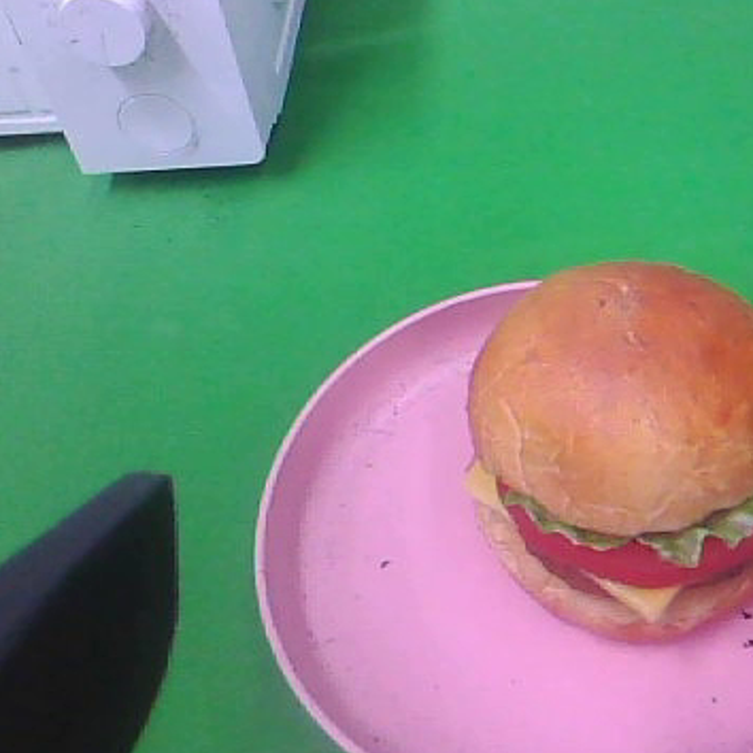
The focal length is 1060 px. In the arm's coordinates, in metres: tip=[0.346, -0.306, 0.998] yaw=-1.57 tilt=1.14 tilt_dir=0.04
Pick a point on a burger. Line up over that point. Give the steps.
Burger: at (641, 445)
Going straight down, the gripper lands: below the image
Gap right in the image ≈ 0.037 m
Gap up in the image ≈ 0.128 m
Image right, in the arm's axes = (cos(yaw), sin(yaw)) = (cos(-1.57), sin(-1.57)) = (0.001, -1.000)
Image up, in the arm's axes = (-sin(yaw), cos(yaw)) = (1.000, 0.001)
Move = gap right × image right + gap up × image up = 0.037 × (0.001, -1.000) + 0.128 × (1.000, 0.001) = (0.128, -0.037) m
New position = tip + move = (0.346, -0.306) + (0.128, -0.037) = (0.474, -0.343) m
Length of the move = √(0.128² + (-0.037)²) = 0.133 m
Already lined up (within 0.02 m)? 0.133 ≥ 0.02, so no
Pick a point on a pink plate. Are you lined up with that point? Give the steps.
Pink plate: at (386, 626)
Going straight down, the gripper lands: below the image
Gap right in the image ≈ -0.052 m
Gap up in the image ≈ 0.117 m
Image right, in the arm's axes = (cos(yaw), sin(yaw)) = (cos(-1.57), sin(-1.57)) = (0.001, -1.000)
Image up, in the arm's axes = (-sin(yaw), cos(yaw)) = (1.000, 0.001)
Move = gap right × image right + gap up × image up = -0.052 × (0.001, -1.000) + 0.117 × (1.000, 0.001) = (0.117, 0.052) m
New position = tip + move = (0.346, -0.306) + (0.117, 0.052) = (0.463, -0.254) m
Length of the move = √(0.117² + 0.052²) = 0.128 m
Lined up (within 0.02 m)? 0.128 ≥ 0.02, so no
